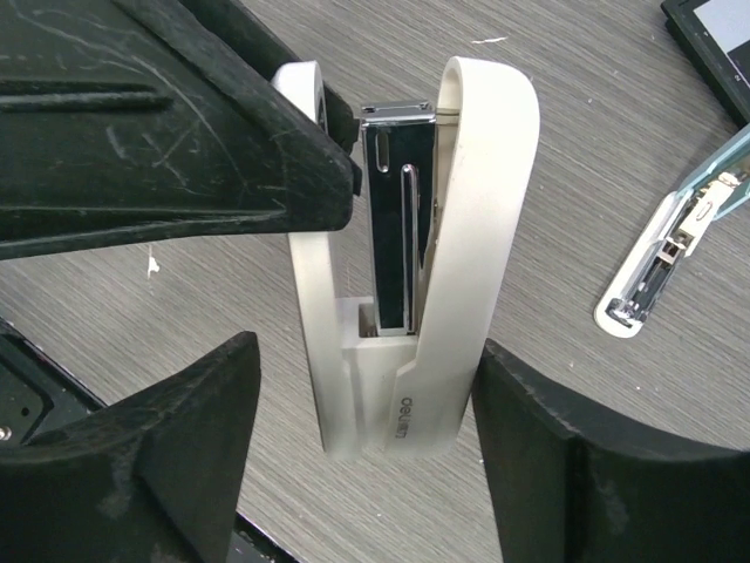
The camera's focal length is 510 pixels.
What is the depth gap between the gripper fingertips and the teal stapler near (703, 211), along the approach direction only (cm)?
14.4 centimeters more.
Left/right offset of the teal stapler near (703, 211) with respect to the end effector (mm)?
200 millimeters to the right, roughly.
